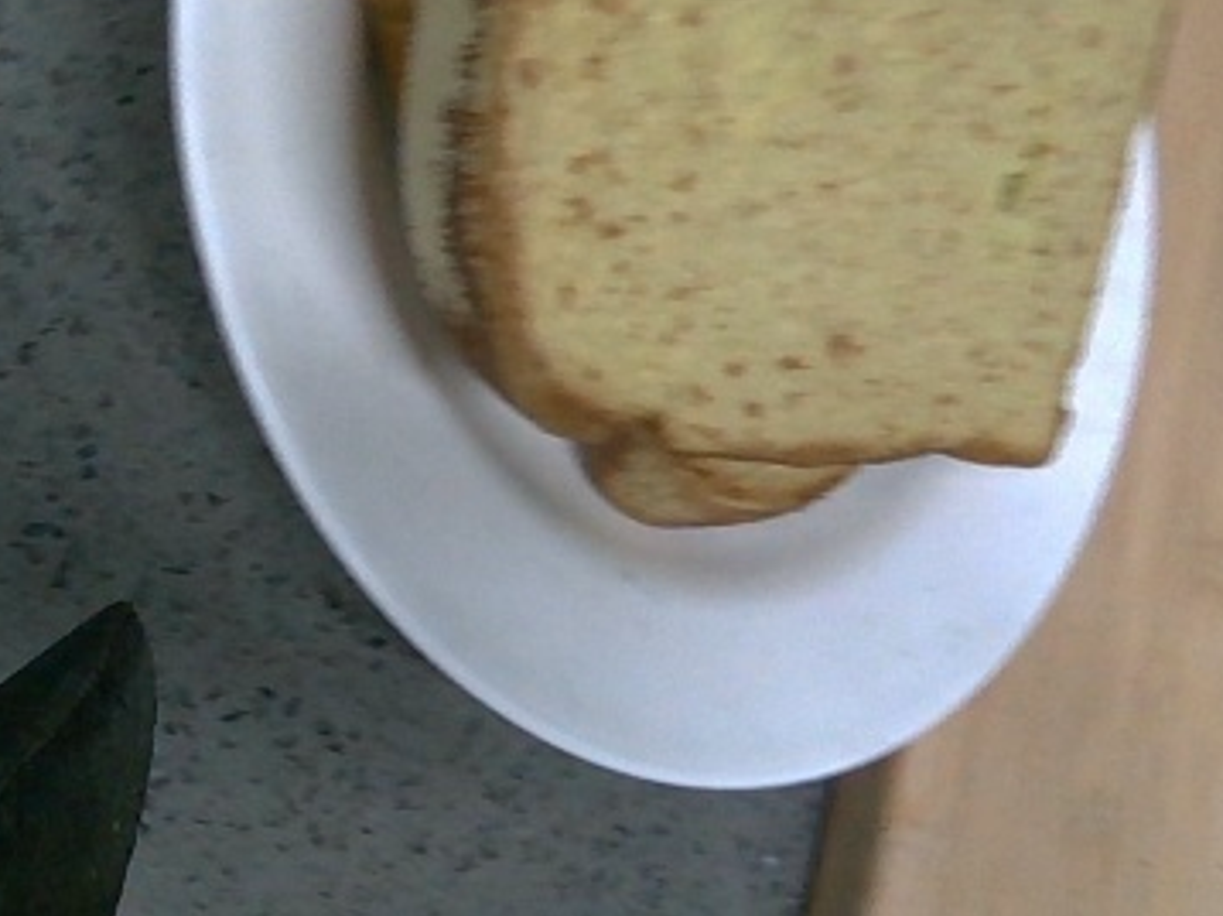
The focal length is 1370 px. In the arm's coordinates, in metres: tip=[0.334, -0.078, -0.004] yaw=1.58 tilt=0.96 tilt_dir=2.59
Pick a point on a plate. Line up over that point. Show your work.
Plate: at (784, 651)
Going straight down, the gripper lands at: (172, 721)
Gap right in the picture ≈ 0.088 m
Gap up in the picture ≈ 0.013 m
Picture right, in the arm's axes = (cos(yaw), sin(yaw)) = (cos(1.58), sin(1.58)) = (-0.009, 1.000)
Picture up, in the arm's axes = (-sin(yaw), cos(yaw)) = (-1.000, -0.009)
Move = gap right * picture right + gap up * picture up = 0.088 * (-0.009, 1.000) + 0.013 * (-1.000, -0.009) = (-0.014, 0.088) m
New position = tip + move = (0.334, -0.078) + (-0.014, 0.088) = (0.320, 0.010) m
Distance to move = sqrt((-0.014)^2 + 0.088^2) = 0.089 m
Lined up already (within 0.02 m)? 0.089 >= 0.02, so no
